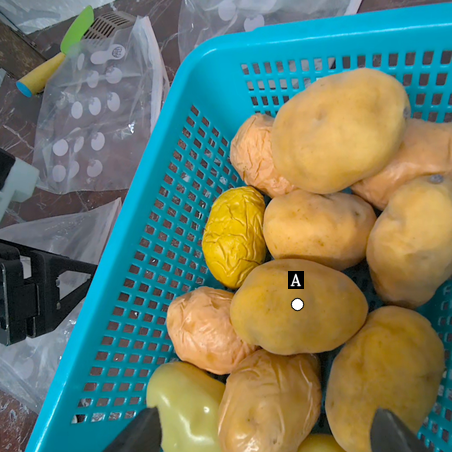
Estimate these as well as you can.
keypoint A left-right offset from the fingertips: right by 2.0 cm
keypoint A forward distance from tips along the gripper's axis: 8.2 cm
